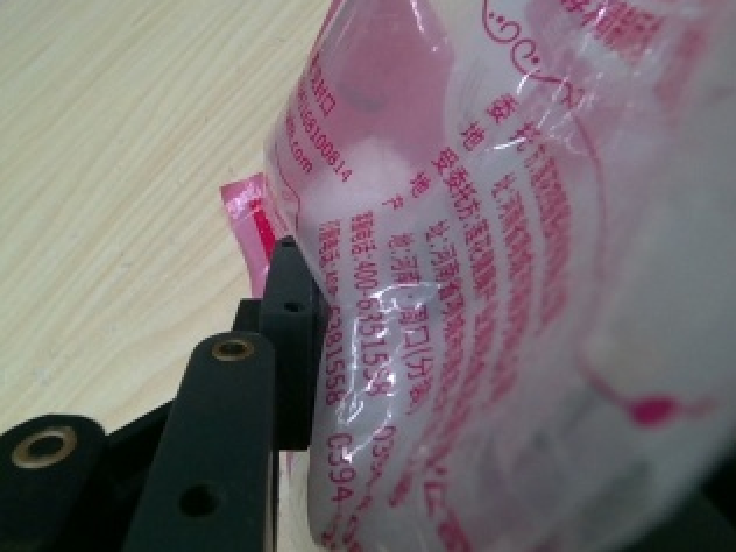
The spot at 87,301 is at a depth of 18.0 centimeters.
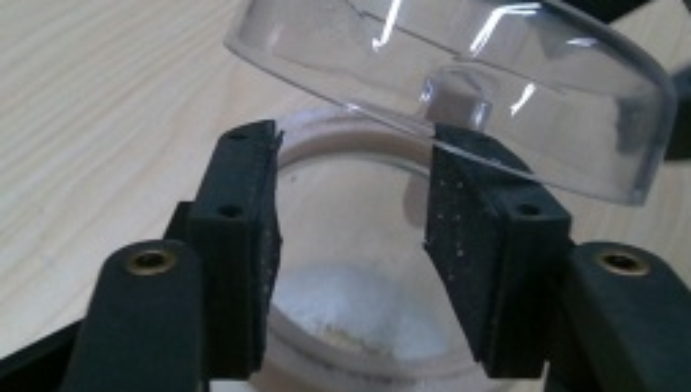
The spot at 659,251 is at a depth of 26.1 centimeters.
